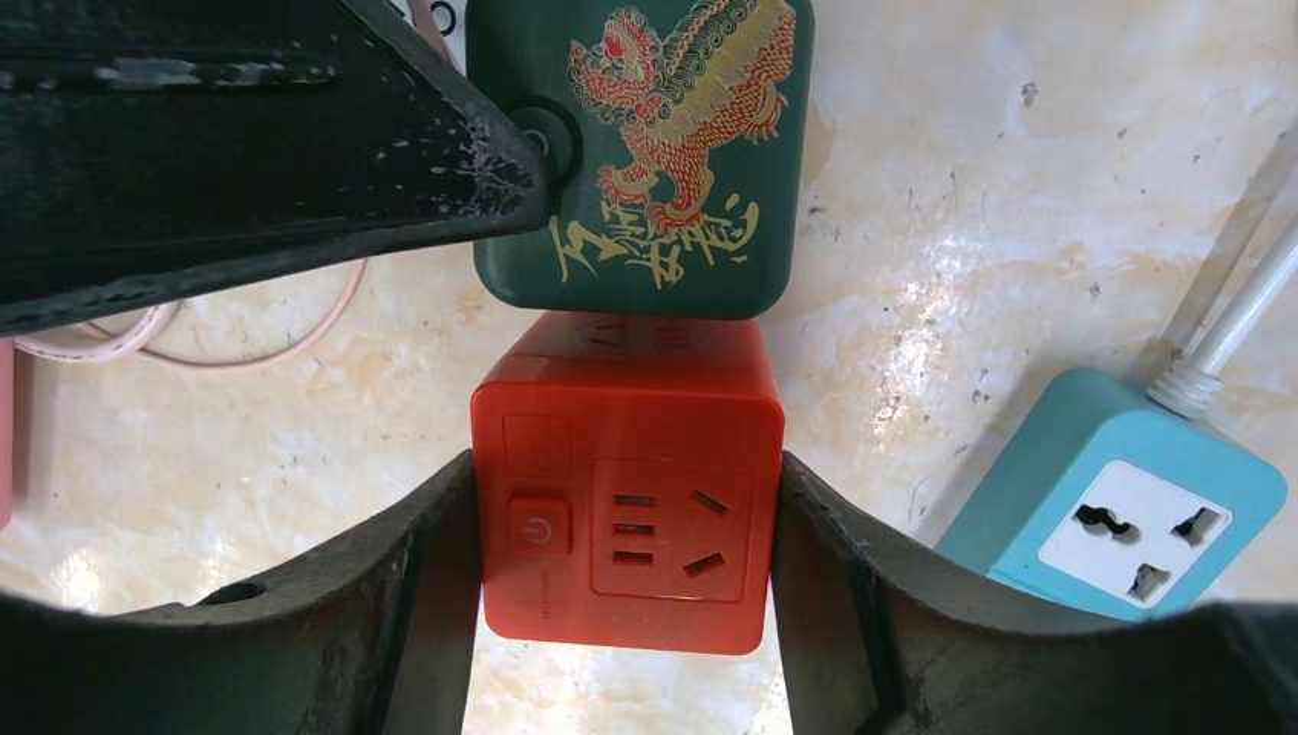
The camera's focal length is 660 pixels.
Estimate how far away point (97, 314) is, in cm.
7.2
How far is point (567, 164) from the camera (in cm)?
10.8
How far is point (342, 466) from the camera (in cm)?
24.6
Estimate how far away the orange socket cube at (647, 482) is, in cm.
12.5
